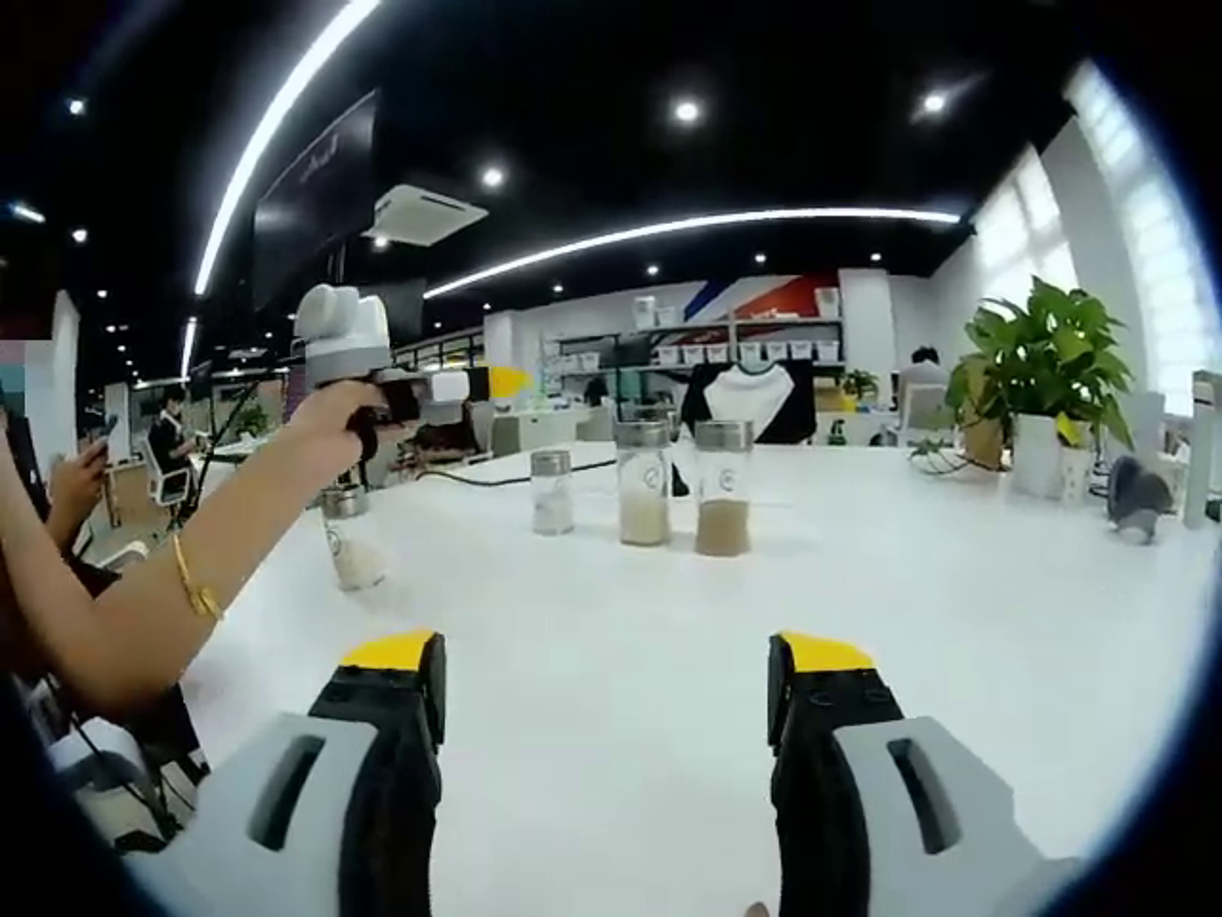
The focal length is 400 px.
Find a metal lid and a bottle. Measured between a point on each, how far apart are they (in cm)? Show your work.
Metal lid: pixel (715, 434), depth ≈ 34.9 cm
Bottle: pixel (642, 444), depth ≈ 38.2 cm
Offset in the image plane ≈ 6.2 cm
Depth offset = 38.2 - 34.9 = 3.3 cm
Total distance = sqrt(offset in the image plane^2 + depth offset^2) = sqrt(6.2^2 + 3.3^2) = 7.0 cm
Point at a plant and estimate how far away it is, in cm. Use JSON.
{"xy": [860, 383], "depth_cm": 260.0}
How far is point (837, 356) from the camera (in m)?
4.182
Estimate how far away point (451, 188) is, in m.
2.571
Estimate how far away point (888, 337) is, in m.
3.886
